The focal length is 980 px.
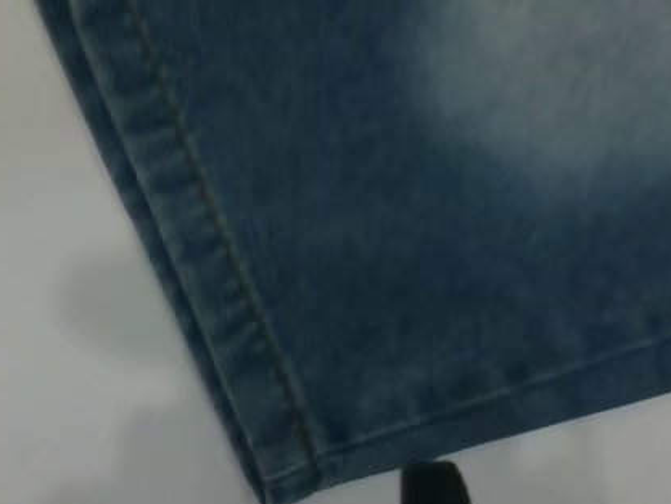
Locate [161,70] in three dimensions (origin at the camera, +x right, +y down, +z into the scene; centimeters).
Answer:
(-4.2, -4.4, 24.1)

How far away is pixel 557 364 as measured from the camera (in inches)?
10.19

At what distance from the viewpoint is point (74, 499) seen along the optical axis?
0.785 feet

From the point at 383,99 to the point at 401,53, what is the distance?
12 millimetres

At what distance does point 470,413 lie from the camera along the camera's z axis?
0.256 metres

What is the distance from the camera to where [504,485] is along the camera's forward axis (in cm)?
26.1

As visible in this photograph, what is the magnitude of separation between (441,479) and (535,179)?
15.3 cm

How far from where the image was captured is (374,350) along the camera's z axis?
25.3 cm

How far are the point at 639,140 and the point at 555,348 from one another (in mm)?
58

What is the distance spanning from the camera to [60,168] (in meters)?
0.241

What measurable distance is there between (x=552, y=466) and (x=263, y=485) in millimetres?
79

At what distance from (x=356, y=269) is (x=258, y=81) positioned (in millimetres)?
53

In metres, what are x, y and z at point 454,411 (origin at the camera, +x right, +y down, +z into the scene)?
(0.031, 0.042, 0.256)

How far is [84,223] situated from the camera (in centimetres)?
24.2

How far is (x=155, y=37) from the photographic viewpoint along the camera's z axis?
24.0 centimetres

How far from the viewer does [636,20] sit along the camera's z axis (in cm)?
25.9

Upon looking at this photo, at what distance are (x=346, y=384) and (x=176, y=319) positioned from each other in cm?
4.7

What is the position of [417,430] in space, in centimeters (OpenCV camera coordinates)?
(2.1, 4.7, 25.4)
